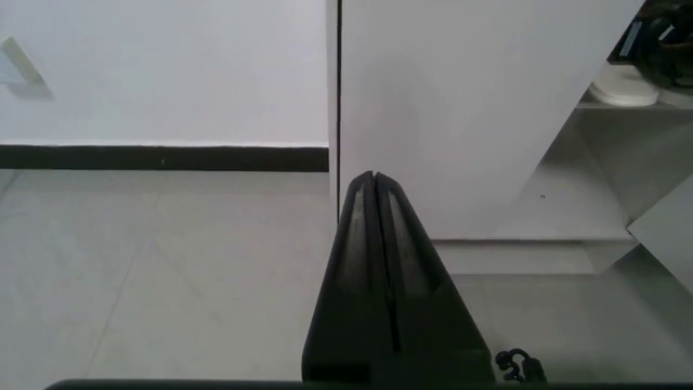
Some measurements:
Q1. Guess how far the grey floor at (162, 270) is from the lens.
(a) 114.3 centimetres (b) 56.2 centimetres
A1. b

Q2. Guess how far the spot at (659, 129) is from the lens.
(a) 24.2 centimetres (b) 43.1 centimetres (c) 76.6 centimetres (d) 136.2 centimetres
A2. b

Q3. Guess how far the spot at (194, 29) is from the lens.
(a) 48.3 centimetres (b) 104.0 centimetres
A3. a

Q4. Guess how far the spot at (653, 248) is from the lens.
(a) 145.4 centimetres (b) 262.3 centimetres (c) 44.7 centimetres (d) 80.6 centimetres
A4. c

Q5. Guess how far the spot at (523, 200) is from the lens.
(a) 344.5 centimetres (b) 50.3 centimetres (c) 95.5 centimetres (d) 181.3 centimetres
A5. b

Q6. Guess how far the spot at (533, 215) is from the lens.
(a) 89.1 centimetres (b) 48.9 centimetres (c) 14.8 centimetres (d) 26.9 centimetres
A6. b

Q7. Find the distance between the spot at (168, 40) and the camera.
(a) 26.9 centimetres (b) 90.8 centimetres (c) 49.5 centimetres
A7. c

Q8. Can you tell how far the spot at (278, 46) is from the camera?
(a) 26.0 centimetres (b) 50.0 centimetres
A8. b

